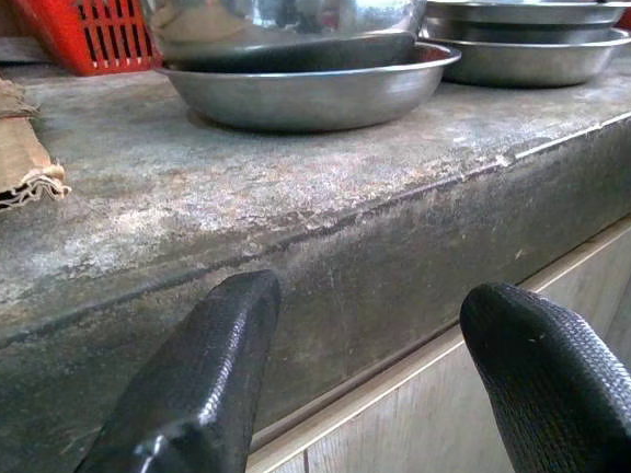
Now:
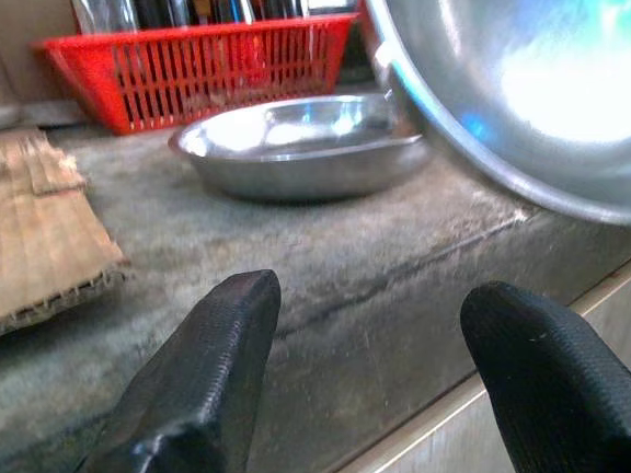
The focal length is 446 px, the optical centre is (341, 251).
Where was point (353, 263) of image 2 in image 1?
[320, 195]
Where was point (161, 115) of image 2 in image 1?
[127, 56]
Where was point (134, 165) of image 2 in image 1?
[92, 102]
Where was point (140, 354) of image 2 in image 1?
[69, 276]
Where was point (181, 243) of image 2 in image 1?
[133, 173]
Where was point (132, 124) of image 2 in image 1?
[94, 63]
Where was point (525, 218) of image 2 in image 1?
[506, 164]
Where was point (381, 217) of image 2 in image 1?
[355, 156]
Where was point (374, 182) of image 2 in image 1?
[348, 121]
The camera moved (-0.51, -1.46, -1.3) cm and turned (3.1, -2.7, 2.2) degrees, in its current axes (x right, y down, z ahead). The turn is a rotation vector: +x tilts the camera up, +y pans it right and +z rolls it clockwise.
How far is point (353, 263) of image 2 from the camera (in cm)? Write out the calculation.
In image 1: (320, 195)
Lens distortion: small
With the camera's turn undone = (320, 195) rotated by (-3.1, 2.7, -2.2) degrees = (339, 220)
Disparity in y = 220 - 263 = -43 px
Pixels from centre = 220 - 251 = -31 px
Depth = (focal length * move down - pixels from centre * move ahead) / disparity = (446 * (-1.46) - (-31) * (-1.3)) / (-43) = (-651.16 - 40.3) / (-43) = -691.46 / (-43) = 16.1 cm
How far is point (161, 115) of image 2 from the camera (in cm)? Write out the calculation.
In image 1: (127, 56)
Lens distortion: small
With the camera's turn undone = (127, 56) rotated by (-3.1, 2.7, -2.2) degrees = (150, 95)
Disparity in y = 95 - 115 = -20 px
Pixels from centre = 95 - 251 = -156 px
Depth = (focal length * move down - pixels from centre * move ahead) / disparity = (446 * (-1.46) - (-156) * (-1.3)) / (-20) = (-651.16 - 202.8) / (-20) = -853.96 / (-20) = 42.7 cm
